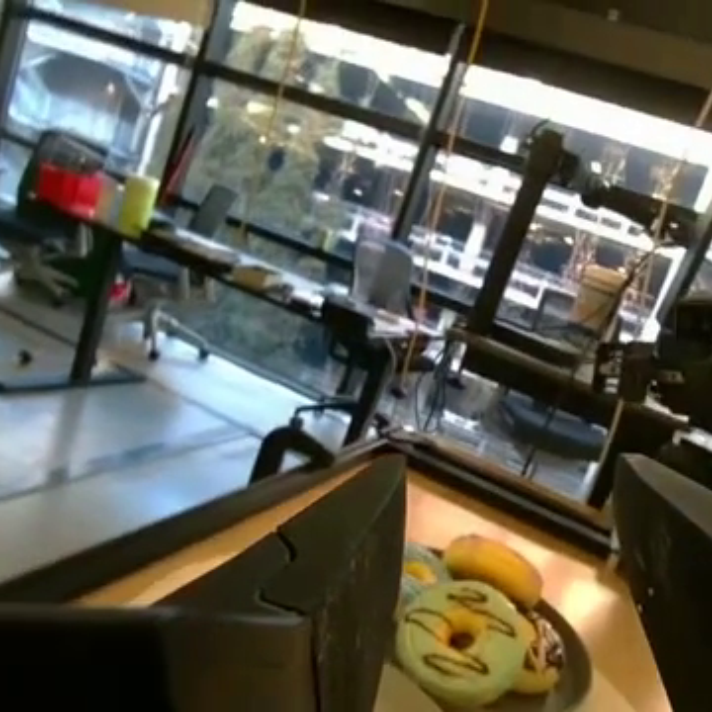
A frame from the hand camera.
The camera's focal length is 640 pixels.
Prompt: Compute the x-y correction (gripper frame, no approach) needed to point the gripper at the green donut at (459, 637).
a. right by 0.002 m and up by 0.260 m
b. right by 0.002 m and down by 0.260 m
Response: b

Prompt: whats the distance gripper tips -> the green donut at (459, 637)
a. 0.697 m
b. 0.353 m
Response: b

